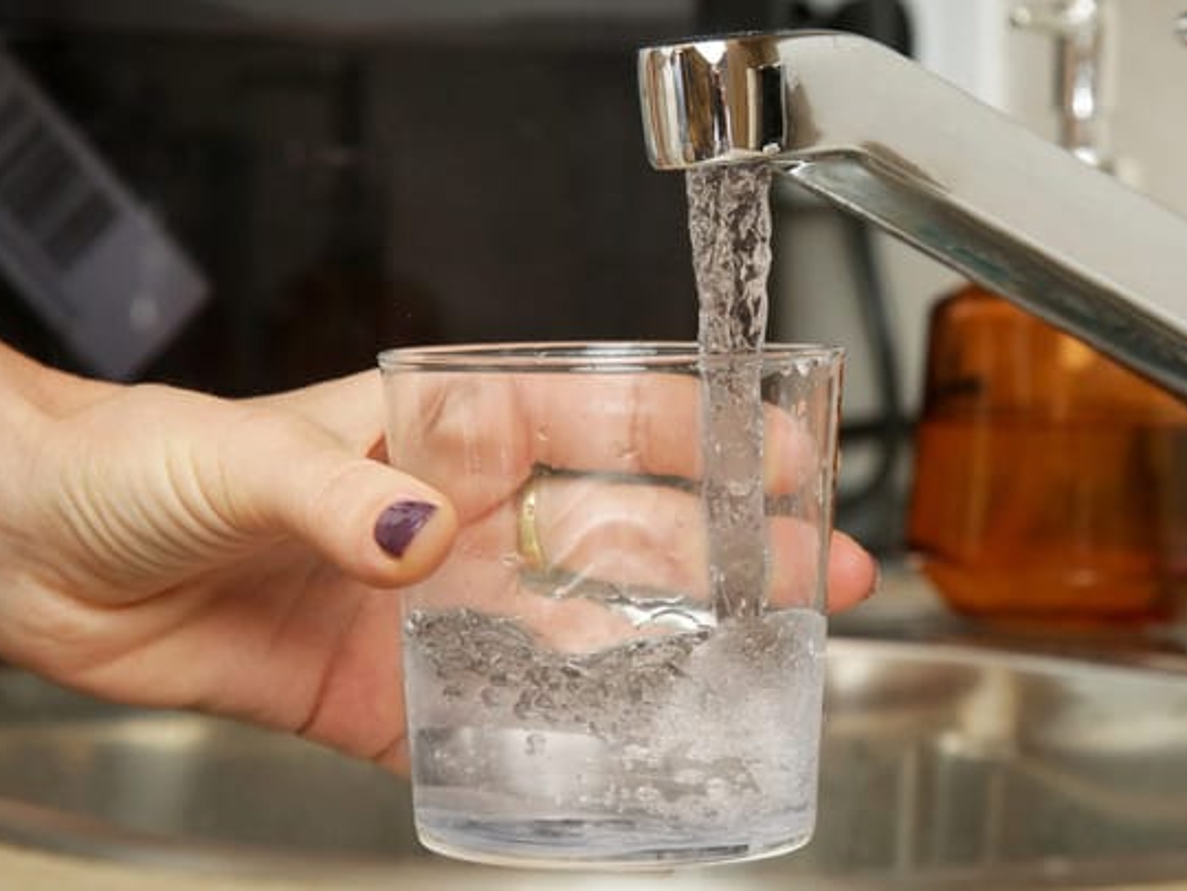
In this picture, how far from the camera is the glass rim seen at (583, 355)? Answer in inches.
24.0
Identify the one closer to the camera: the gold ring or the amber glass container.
gold ring
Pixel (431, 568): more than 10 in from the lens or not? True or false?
True.
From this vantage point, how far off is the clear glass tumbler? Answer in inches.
23.6
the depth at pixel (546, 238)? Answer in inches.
45.2
